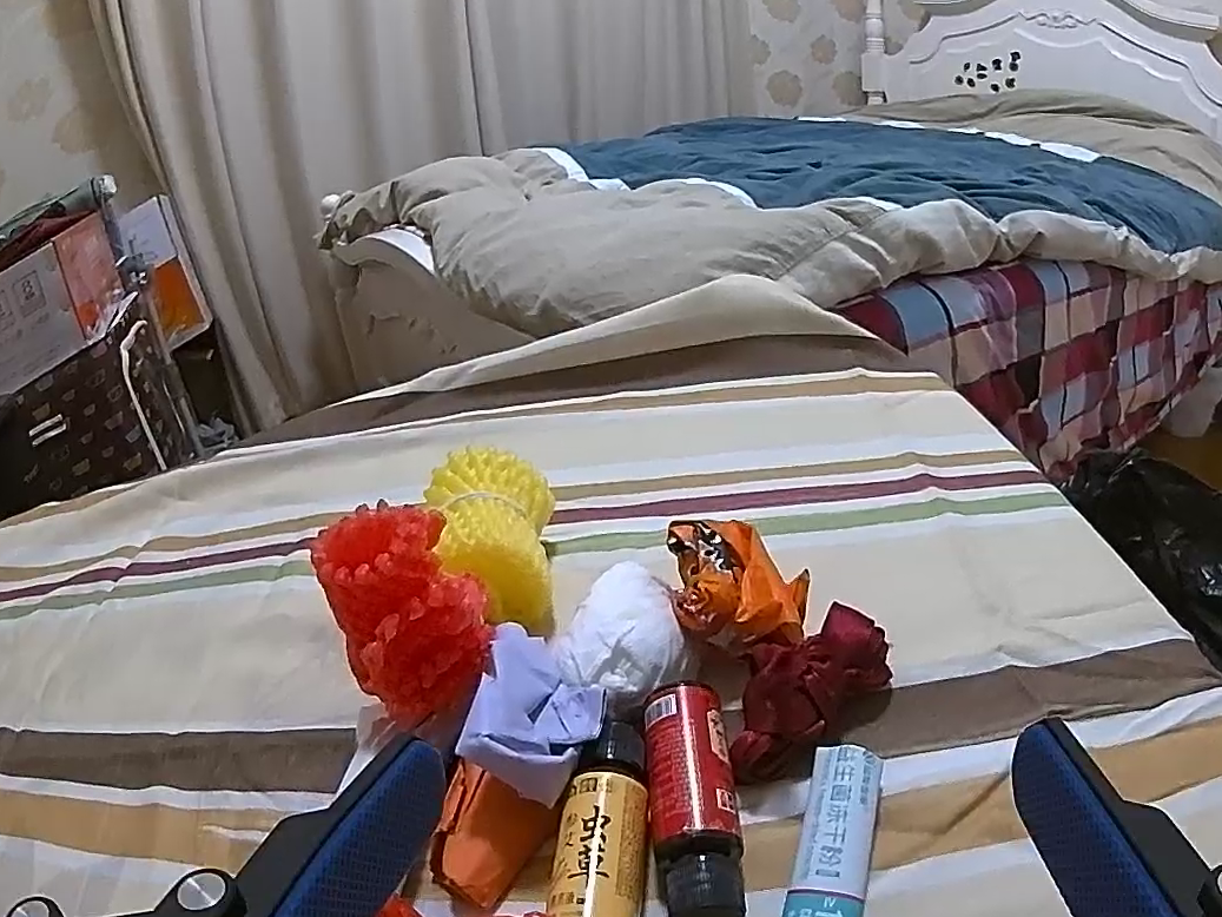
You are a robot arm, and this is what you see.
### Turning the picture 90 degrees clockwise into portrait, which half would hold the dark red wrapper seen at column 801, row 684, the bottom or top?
Bottom

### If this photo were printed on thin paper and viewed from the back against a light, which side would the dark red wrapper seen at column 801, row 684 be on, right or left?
Left

